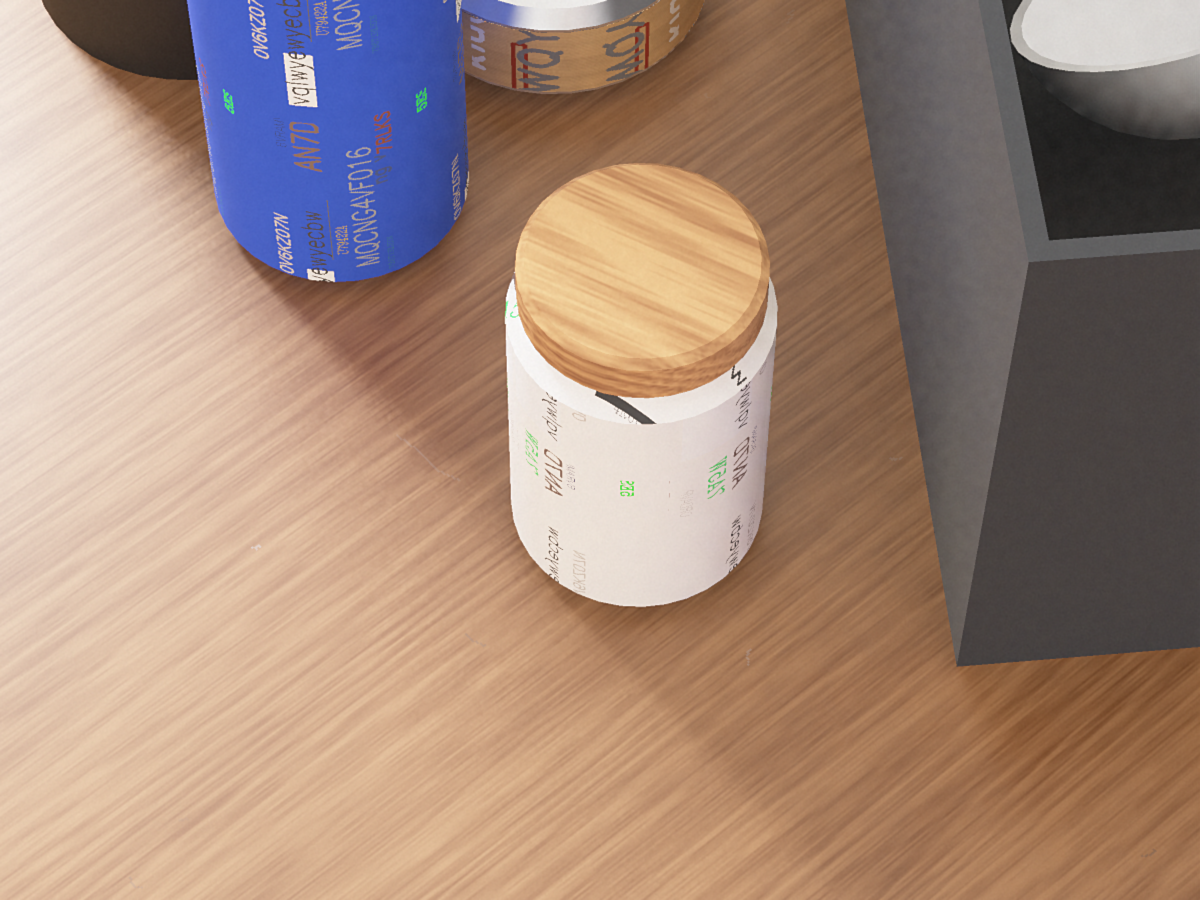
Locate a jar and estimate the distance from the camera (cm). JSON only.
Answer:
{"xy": [639, 383], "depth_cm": 81.2}

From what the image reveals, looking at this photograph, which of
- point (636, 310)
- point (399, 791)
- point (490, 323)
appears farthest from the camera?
point (490, 323)

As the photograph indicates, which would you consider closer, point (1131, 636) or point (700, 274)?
point (700, 274)

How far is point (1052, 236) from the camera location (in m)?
0.955

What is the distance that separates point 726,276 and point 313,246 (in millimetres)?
151

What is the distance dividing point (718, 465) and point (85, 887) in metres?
0.179

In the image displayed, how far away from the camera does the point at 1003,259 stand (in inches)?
30.56

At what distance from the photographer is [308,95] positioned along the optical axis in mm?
877

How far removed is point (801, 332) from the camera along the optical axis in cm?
94.2

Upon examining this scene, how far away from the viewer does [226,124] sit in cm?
90.5

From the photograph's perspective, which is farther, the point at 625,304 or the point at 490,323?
the point at 490,323

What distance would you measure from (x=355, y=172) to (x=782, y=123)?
0.438 ft

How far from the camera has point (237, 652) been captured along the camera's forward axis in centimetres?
89.1

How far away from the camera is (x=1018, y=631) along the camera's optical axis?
87.7cm

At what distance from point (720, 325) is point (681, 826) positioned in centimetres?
12.9

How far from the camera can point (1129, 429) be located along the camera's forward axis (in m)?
0.804

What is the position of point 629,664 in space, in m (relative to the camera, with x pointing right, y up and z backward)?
(0.007, -0.052, -0.889)

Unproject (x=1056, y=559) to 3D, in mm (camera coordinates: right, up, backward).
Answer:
(106, -25, -850)
